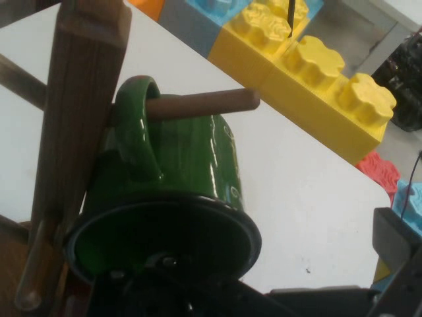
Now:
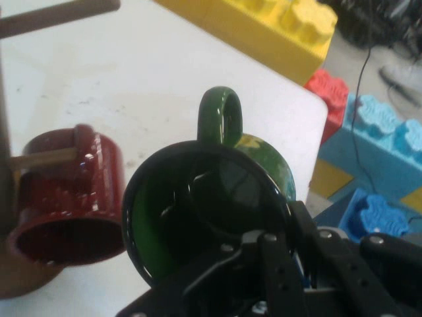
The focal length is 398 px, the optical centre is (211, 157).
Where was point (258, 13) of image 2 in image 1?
[316, 88]
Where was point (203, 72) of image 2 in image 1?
[262, 145]
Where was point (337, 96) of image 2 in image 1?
[388, 181]
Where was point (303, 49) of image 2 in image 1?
[359, 129]
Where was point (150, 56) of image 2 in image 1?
hidden
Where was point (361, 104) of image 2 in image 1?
[413, 193]
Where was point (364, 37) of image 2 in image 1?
[410, 119]
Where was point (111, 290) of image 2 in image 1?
out of view
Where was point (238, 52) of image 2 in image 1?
[299, 128]
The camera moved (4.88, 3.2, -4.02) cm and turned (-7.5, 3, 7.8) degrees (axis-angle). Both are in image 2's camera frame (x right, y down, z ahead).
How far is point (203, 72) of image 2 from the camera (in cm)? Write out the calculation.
Same point in image 1: (262, 145)
Lens distortion: small
Without the rotation = (262, 145) rotated by (7.5, -3, -7.8) degrees = (236, 87)
Parallax in x = 236 − 203 = 33 px
Pixels from centre = 236 − 211 = 25 px
Depth = (focal length × move right − pixels from centre × move ahead) / parallax = (398 × 4.88 − 25 × (-4.02)) / 33 = (1942.24 − (-100.5)) / 33 = 2042.74 / 33 = 61.9 cm
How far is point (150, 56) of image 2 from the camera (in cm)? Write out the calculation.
Same point in image 1: hidden, so can't triangulate
Depth by eye ≈ 59.9 cm
